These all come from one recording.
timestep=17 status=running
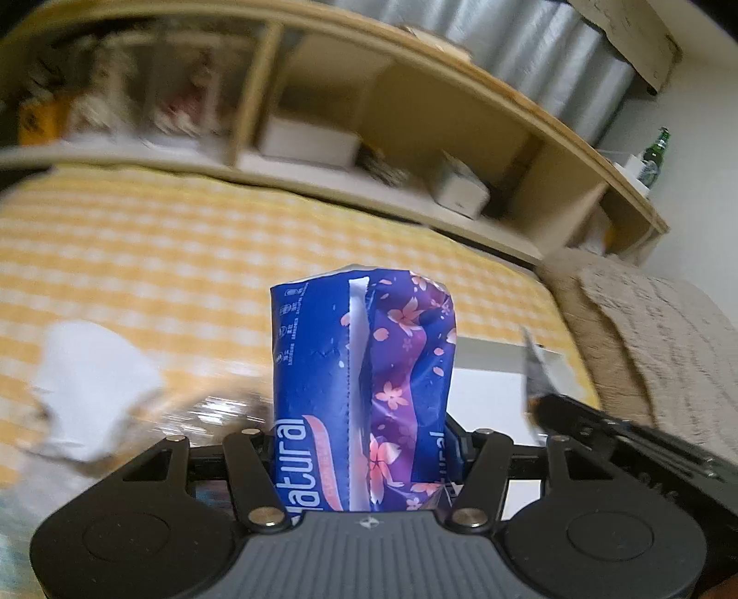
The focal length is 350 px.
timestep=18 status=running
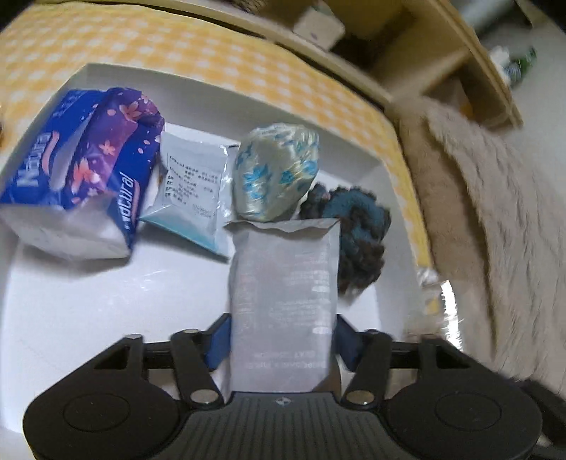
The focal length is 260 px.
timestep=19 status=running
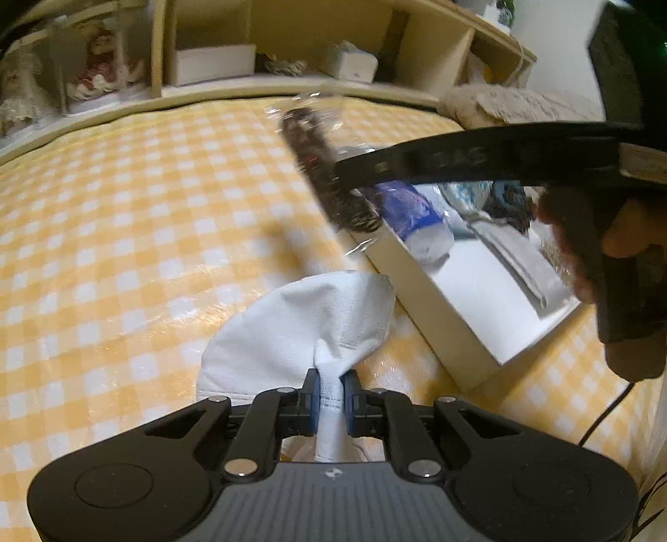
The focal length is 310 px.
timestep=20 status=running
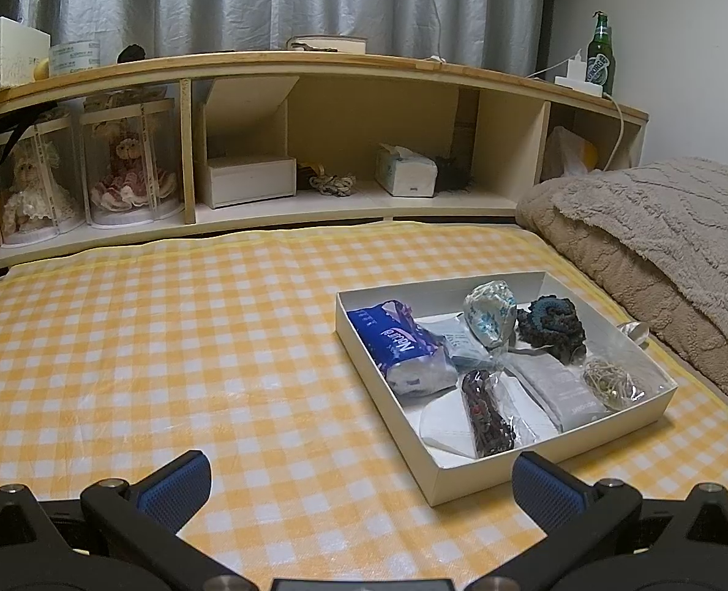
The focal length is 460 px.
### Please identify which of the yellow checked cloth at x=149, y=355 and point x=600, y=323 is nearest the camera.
The yellow checked cloth at x=149, y=355

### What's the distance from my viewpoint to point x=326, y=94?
931 mm

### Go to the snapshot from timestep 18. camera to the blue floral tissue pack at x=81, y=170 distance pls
104 mm

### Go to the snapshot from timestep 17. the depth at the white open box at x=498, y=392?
403 mm

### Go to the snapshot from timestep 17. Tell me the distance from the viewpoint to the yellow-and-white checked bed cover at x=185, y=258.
345 mm

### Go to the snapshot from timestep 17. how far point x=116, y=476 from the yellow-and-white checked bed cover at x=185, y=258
340 mm

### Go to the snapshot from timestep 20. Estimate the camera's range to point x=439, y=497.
332 mm

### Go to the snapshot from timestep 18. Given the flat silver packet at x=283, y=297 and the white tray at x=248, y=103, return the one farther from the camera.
The white tray

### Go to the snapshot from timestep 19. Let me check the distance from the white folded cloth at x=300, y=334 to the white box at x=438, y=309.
116 mm

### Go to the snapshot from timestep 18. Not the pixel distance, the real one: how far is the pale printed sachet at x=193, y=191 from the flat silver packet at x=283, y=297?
100 mm

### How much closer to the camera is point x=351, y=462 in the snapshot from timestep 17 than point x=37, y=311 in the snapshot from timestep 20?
402 mm

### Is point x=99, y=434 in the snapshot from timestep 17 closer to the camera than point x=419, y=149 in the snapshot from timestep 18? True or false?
True

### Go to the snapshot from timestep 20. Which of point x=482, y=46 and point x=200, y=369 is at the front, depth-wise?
Point x=200, y=369

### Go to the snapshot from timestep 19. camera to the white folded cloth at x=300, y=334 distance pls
148 mm

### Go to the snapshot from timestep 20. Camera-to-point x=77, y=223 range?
727 mm

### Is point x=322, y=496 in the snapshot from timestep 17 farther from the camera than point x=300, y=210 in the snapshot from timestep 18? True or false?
False

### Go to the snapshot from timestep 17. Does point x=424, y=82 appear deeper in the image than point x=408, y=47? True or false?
True

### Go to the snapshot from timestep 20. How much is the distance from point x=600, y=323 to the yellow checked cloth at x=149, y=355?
546 mm

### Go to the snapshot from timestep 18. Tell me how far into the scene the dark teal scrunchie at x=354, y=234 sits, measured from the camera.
191 mm

